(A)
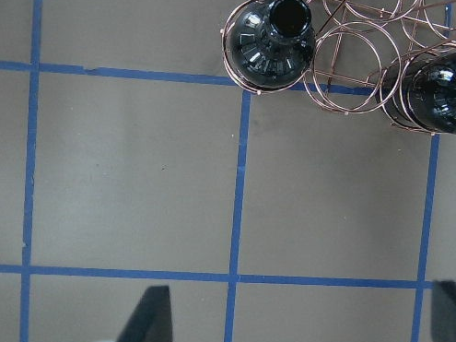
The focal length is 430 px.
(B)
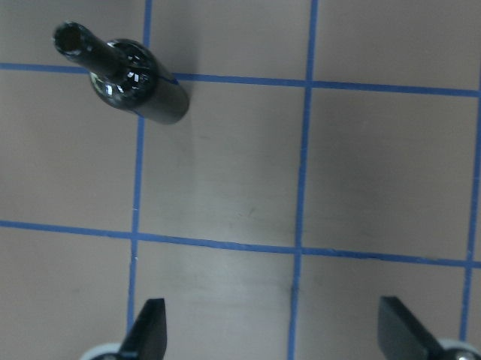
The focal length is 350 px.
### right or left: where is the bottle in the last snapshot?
Left

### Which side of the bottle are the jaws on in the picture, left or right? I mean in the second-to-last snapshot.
Left

